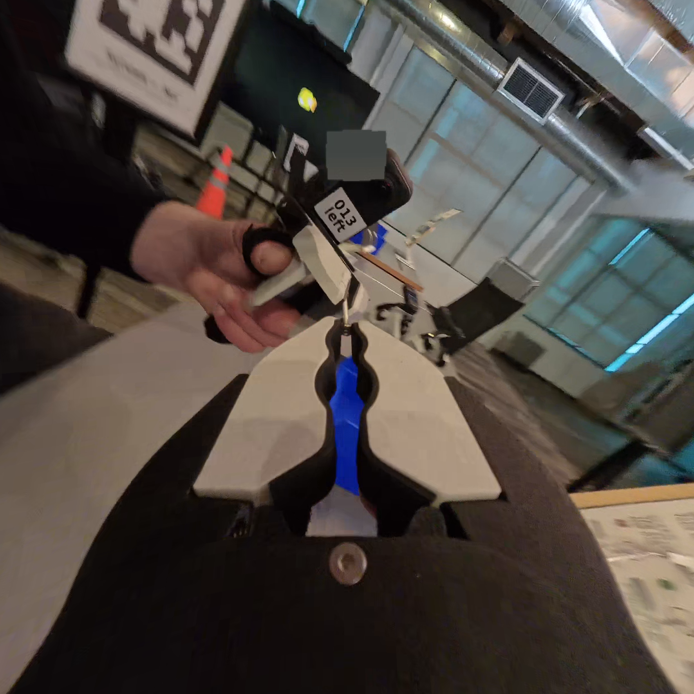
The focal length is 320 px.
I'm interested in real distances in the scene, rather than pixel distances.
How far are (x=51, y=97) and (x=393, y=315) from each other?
155.4 centimetres

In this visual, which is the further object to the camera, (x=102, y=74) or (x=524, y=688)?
(x=102, y=74)

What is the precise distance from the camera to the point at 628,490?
0.885ft

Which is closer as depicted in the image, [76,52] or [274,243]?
[274,243]

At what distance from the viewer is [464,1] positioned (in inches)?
139.41

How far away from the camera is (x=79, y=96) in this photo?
4.174ft

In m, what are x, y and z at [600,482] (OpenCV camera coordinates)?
(0.840, 0.449, 1.056)

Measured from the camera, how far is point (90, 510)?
251 mm

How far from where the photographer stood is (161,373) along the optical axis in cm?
39.4

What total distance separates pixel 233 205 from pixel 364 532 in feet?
13.937

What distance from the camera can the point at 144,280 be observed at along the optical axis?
295 mm

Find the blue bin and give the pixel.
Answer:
(347, 422)

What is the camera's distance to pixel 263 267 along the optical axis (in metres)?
0.194

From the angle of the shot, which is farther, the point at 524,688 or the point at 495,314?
the point at 495,314

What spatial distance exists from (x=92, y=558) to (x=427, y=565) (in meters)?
0.056

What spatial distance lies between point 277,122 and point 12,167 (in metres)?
3.931

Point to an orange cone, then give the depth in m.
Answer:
(217, 183), 2.443 m

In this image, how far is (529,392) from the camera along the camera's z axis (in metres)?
4.611

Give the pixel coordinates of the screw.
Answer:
[346, 311]

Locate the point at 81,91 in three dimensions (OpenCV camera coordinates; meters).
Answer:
(-1.087, -1.049, 1.272)
